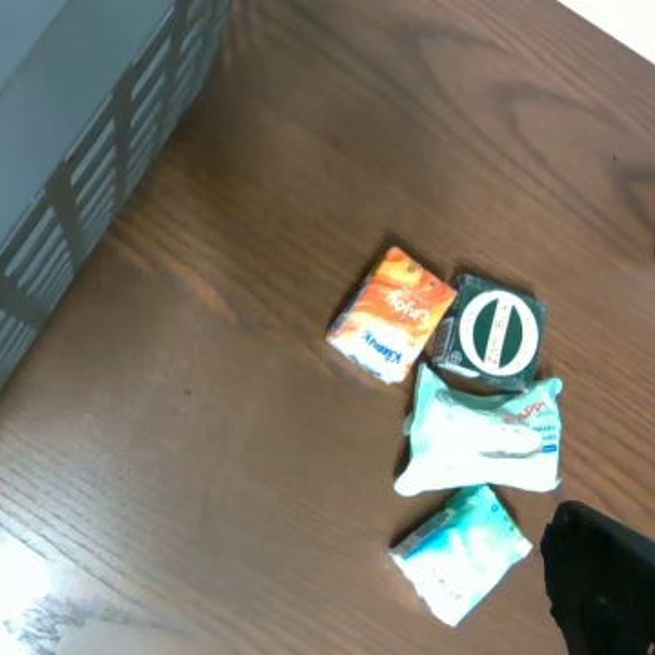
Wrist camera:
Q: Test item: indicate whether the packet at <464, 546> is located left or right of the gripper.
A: Right.
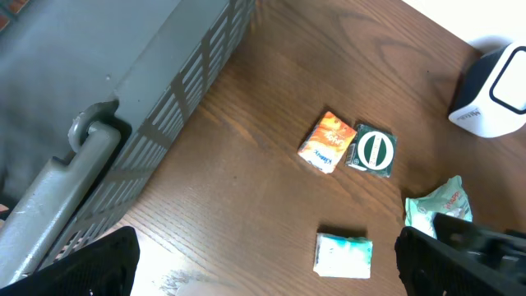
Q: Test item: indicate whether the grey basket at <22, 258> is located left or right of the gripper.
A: Left.
